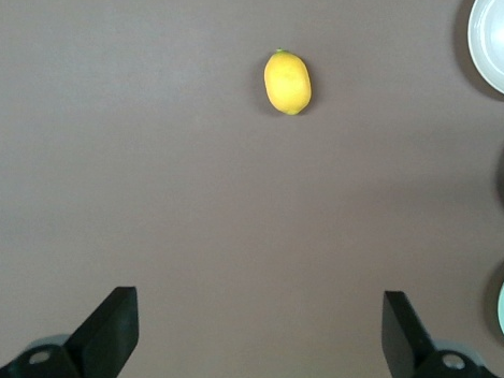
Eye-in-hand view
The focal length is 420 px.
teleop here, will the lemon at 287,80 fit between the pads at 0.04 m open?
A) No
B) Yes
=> A
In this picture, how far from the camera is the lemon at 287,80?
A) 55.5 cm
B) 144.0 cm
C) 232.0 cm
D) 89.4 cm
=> A
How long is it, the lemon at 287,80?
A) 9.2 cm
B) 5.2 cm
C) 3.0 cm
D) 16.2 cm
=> A
